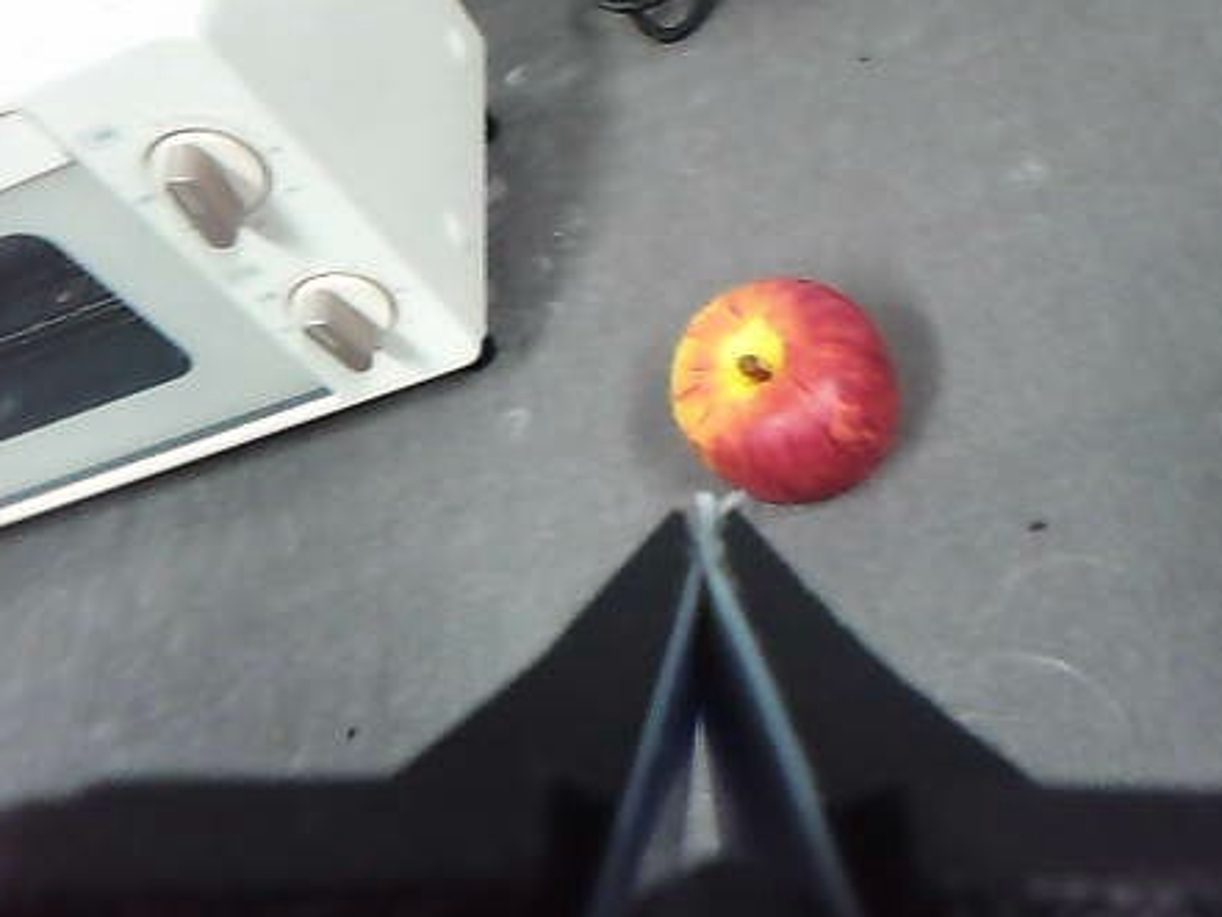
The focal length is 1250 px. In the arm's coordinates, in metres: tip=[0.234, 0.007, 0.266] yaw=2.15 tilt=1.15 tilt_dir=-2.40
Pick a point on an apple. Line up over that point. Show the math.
Apple: pixel (782, 389)
Going straight down, the gripper lands: below the picture
Gap right in the picture ≈ -0.039 m
Gap up in the picture ≈ 0.172 m
Picture right, in the arm's axes = (cos(yaw), sin(yaw)) = (cos(2.15), sin(2.15)) = (-0.547, 0.837)
Picture up, in the arm's axes = (-sin(yaw), cos(yaw)) = (-0.837, -0.547)
Move = gap right × picture right + gap up × picture up = -0.039 × (-0.547, 0.837) + 0.172 × (-0.837, -0.547) = (-0.123, -0.127) m
Goal = tip + move = (0.234, 0.007) + (-0.123, -0.127) = (0.111, -0.120) m
Distance to move = √((-0.123)² + (-0.127)²) = 0.177 m
Lined up before the move (within 0.02 m)? 0.177 ≥ 0.02, so no
